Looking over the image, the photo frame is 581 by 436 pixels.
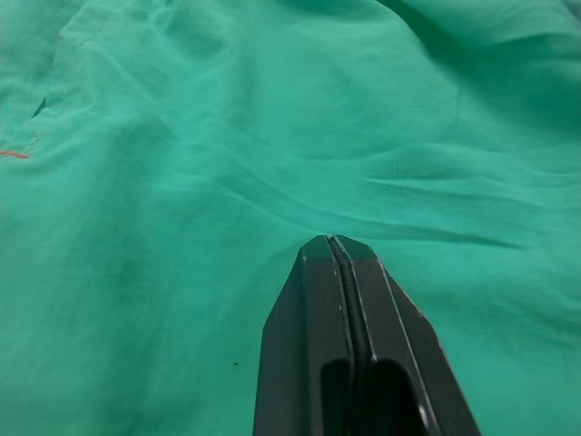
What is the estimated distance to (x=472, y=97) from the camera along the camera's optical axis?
11.8cm

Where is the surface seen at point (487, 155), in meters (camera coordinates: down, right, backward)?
(-0.019, 0.061, -0.109)

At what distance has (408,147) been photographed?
4.35 inches

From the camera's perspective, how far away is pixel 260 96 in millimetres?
122

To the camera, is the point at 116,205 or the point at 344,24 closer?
the point at 116,205

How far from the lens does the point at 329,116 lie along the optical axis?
119 mm

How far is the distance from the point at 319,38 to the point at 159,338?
11.4 cm

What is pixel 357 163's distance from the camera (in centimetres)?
11.4

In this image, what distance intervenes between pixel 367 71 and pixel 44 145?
0.347ft

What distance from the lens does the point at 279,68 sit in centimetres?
12.8

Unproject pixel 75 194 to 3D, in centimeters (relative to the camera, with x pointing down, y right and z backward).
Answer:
(-0.6, -5.7, -9.4)

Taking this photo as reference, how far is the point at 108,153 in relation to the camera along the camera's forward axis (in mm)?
101

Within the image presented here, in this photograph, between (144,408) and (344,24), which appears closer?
(144,408)

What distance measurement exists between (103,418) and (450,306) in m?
0.084

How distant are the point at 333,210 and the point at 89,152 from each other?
0.238ft

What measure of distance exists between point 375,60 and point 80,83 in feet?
0.329

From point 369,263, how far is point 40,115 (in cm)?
11.2

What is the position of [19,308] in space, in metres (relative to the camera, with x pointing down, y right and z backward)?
(0.021, -0.062, -0.081)

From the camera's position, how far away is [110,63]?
0.398 ft

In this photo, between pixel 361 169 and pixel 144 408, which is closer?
pixel 144 408

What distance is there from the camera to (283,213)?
0.105 meters
